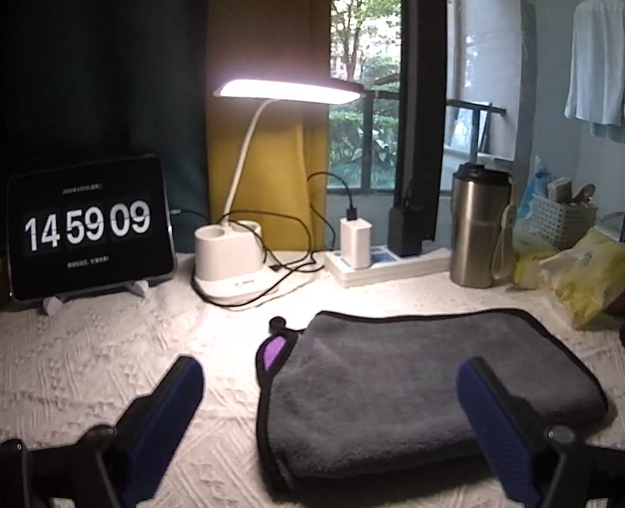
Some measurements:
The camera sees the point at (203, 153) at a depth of 18.8 inches.
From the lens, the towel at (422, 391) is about 10.3 inches away.
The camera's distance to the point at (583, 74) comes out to 50.8 inches.
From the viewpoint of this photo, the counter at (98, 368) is 11.2 inches away.
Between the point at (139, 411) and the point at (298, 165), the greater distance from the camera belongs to the point at (298, 165).
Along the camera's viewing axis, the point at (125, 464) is 2.5 inches out.
